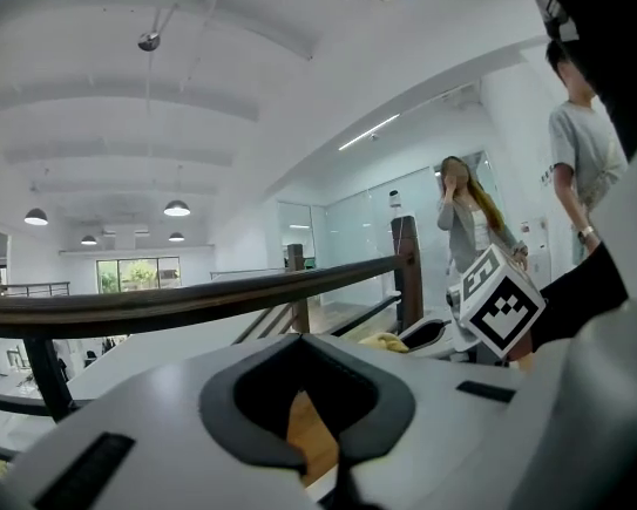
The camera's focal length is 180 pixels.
1. what's the real distance the spot at pixel (307, 318) to the spot at pixel (211, 170)
Measure in cm.
389 cm
2. between the spot at pixel (400, 272) and the spot at pixel (211, 170) which is further from camera
the spot at pixel (211, 170)
3. Depth reading at the spot at pixel (229, 158) in cm?
339 cm
4. How far is the spot at pixel (386, 174) from where the picture was taken in cm?
304 cm
5. what depth is the spot at pixel (364, 161) at
Measure in cm.
329 cm
6. Tell me the distance from the viewpoint to the spot at pixel (307, 318). Measure in cm.
223 cm
